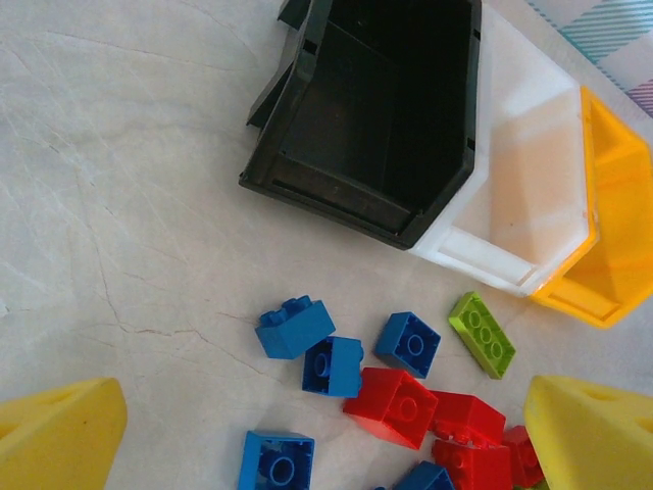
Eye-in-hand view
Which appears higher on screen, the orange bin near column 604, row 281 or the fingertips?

In the camera image, the orange bin near column 604, row 281 appears higher than the fingertips.

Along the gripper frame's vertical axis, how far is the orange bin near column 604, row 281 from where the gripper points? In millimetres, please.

The up/down move of the end effector in its own frame that lines it up with the orange bin near column 604, row 281 is 121 mm down.

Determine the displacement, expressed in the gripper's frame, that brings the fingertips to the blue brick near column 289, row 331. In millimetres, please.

The hand-frame displacement from the fingertips to the blue brick near column 289, row 331 is 17 mm to the left, 58 mm down and 99 mm forward.

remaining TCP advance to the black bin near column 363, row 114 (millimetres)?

Roughly 251 mm ahead of the tips.

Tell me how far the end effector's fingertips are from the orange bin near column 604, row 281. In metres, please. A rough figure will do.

Distance is 0.39 m.

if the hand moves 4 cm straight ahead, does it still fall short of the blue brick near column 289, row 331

yes

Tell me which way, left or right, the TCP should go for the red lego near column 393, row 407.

Looks like right.

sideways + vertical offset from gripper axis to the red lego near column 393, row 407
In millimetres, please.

The sideways and vertical offset from the gripper's axis to the red lego near column 393, row 407 is 40 mm to the right and 105 mm down.

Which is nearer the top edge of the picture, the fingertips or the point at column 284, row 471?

The fingertips are nearer the top of the picture than the point at column 284, row 471.

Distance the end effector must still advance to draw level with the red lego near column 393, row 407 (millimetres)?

About 92 mm along the axis.

